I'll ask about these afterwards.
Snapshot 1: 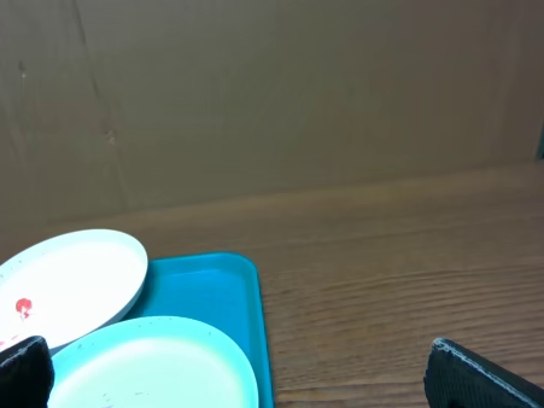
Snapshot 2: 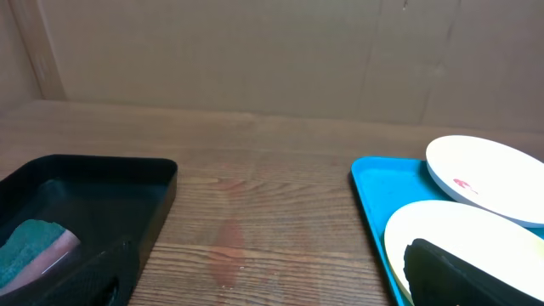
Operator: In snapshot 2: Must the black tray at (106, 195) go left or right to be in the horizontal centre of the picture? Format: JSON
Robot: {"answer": "right"}
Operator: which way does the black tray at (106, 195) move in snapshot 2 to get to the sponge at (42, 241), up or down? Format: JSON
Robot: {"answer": "down"}
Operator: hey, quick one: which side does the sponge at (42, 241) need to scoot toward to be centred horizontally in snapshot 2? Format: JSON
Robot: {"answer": "right"}
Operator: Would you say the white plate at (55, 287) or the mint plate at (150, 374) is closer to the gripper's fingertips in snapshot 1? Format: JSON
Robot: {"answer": "mint plate"}
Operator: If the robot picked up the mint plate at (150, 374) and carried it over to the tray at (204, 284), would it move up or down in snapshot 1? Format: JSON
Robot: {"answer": "up"}
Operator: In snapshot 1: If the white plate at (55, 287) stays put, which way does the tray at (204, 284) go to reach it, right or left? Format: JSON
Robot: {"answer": "left"}
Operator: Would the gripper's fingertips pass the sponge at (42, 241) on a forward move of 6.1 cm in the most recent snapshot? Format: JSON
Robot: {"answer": false}
